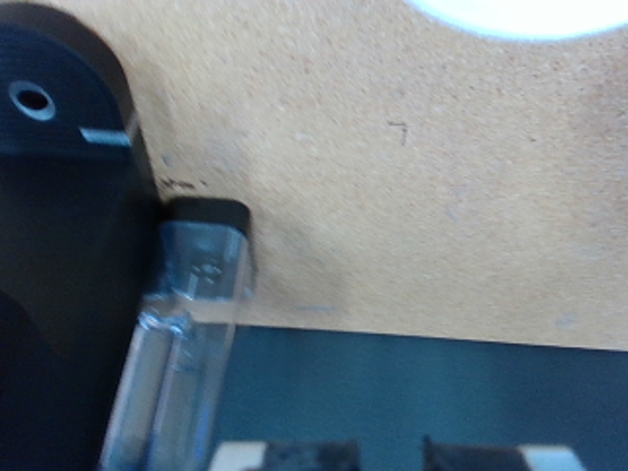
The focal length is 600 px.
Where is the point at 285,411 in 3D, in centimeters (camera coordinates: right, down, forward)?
(-4.1, 18.7, 63.8)

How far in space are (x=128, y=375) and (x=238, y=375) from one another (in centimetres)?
29.0

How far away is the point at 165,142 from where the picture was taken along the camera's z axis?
0.476 metres

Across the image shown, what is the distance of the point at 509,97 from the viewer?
16.65 inches

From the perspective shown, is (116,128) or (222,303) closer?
(116,128)

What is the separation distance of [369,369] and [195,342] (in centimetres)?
28.2

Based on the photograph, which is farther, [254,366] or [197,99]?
[254,366]

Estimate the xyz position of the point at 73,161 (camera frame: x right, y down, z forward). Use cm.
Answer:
(-18.7, -5.4, 45.1)

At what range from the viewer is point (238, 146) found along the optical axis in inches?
18.67

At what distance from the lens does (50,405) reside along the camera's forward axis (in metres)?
0.331

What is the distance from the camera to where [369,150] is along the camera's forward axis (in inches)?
18.49

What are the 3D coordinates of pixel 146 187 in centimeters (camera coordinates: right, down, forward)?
(-14.4, -3.8, 48.6)

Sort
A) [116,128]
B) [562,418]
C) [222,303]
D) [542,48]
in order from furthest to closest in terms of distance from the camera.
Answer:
[562,418] > [222,303] > [116,128] > [542,48]

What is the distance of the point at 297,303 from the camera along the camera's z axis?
64.7 cm

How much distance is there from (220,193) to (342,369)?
0.850ft

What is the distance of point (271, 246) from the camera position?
572 mm

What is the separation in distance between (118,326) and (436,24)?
0.299 m

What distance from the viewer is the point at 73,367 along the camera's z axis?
360 mm

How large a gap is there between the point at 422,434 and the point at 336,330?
14.5 cm

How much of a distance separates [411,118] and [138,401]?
26.9 cm

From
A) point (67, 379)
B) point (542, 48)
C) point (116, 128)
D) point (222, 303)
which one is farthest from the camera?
point (222, 303)

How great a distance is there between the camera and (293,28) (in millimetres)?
391

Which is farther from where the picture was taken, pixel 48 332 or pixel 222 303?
pixel 222 303
